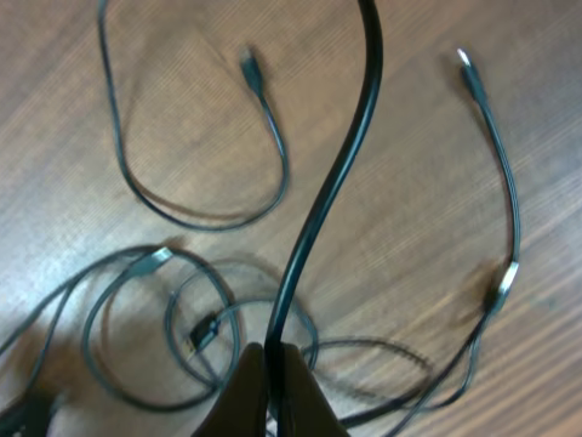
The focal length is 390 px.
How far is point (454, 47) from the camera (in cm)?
21.6
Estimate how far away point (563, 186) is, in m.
0.219
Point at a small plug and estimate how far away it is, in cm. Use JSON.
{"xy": [249, 66], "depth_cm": 23.1}
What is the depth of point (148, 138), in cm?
24.8
